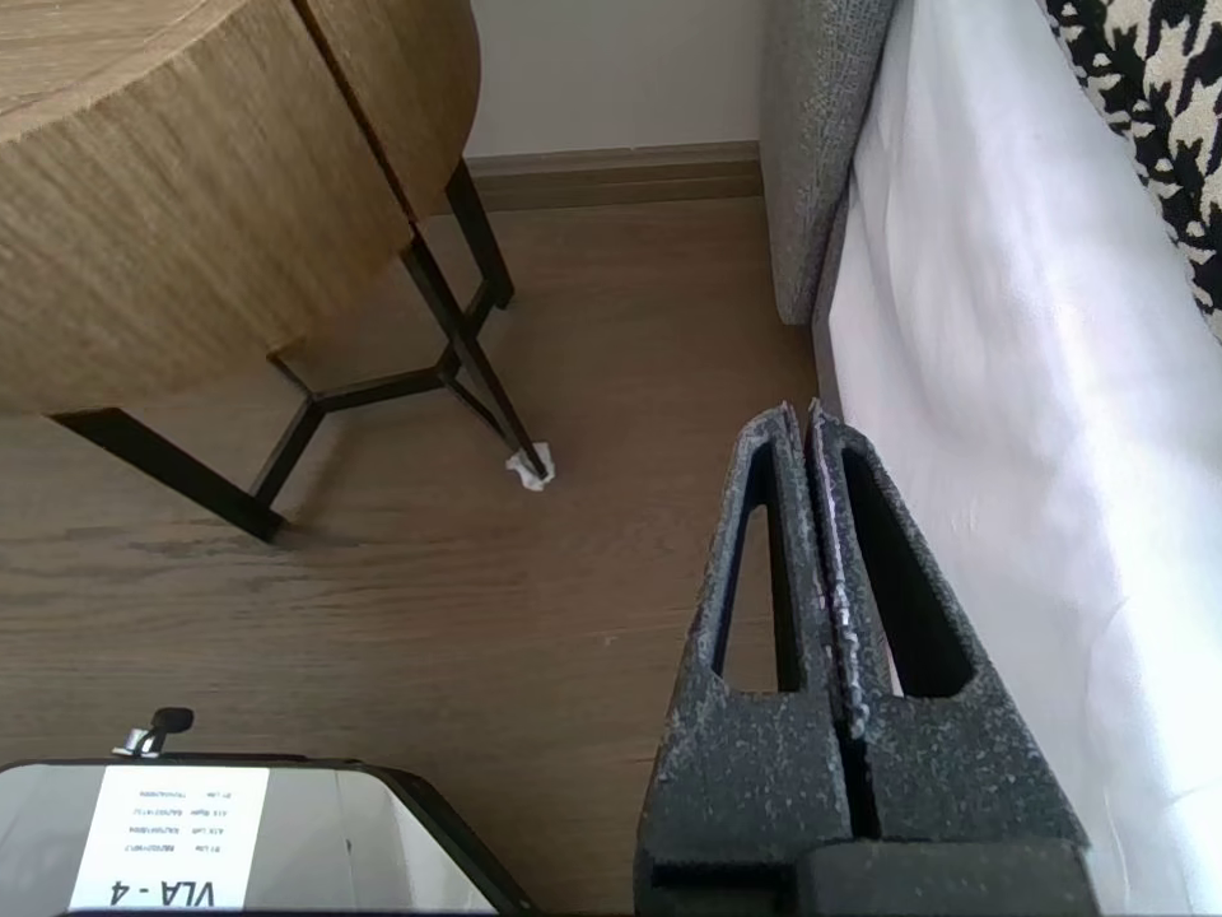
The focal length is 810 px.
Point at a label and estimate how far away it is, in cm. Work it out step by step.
Position in the image: (168, 855)
Endpoints: (88, 836), (256, 839)
Span in the image = √((256 − 88)² + (839 − 836)²) = 168 px
Physical span ≈ 10.2 cm
Distance from the camera = focal length × physical span / span in the image = 810 × 10.2 / 168 = 49.2 cm
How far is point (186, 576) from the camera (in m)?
0.83
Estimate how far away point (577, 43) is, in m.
0.88
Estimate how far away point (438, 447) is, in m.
0.89
